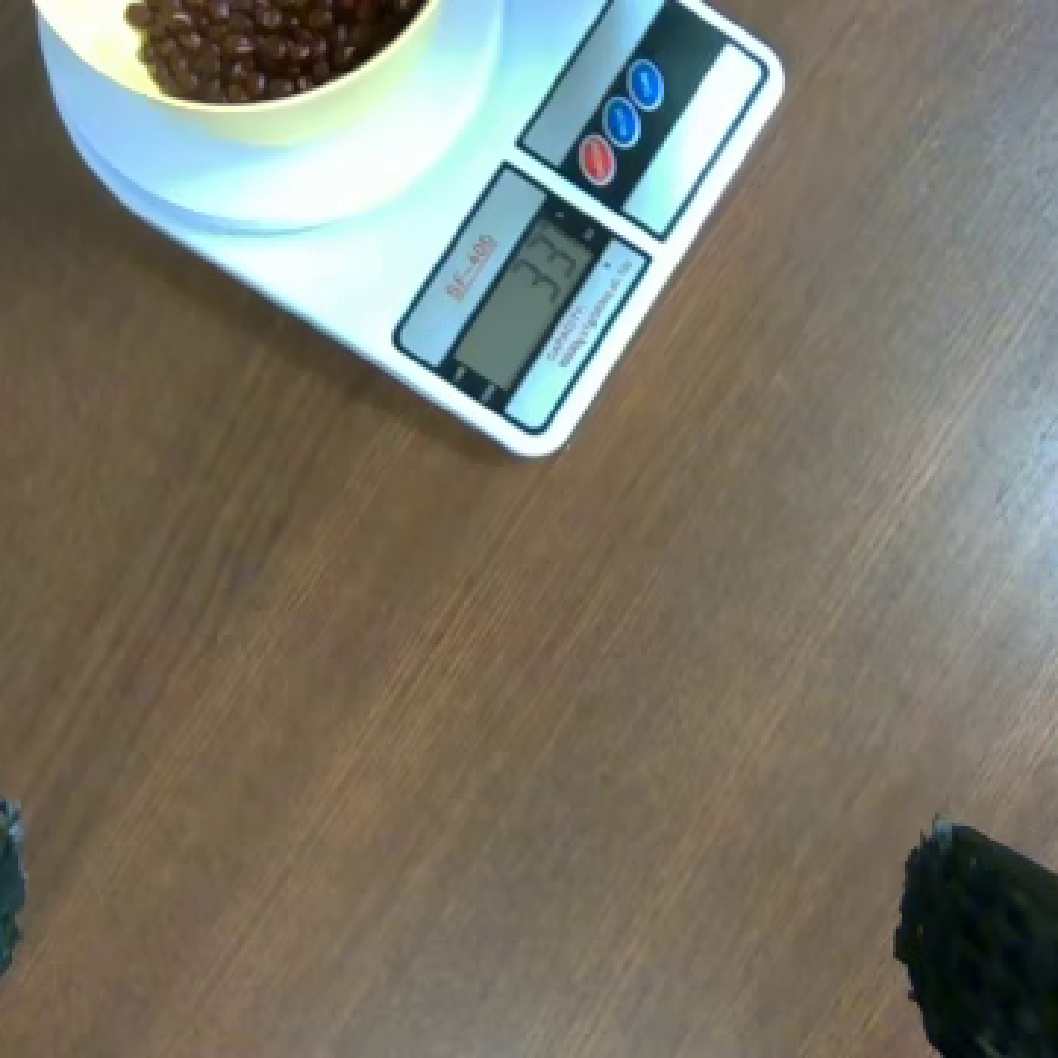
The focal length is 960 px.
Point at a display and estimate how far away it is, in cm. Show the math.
Location: (551, 263)
Opposite edges: (482, 374), (569, 235)
Size in pixels = √((569 - 482)² + (374 - 235)²) = 164 px
Real size ≈ 5.1 cm
Depth = focal length · real size / size in pixels = 960 · 5.1 / 164 = 29.9 cm
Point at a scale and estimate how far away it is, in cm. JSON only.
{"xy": [465, 233], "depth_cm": 29.4}
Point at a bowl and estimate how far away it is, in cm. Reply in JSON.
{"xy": [271, 121], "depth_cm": 24.8}
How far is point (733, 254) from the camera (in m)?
0.313
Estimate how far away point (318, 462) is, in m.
0.312
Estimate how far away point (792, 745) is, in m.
0.300
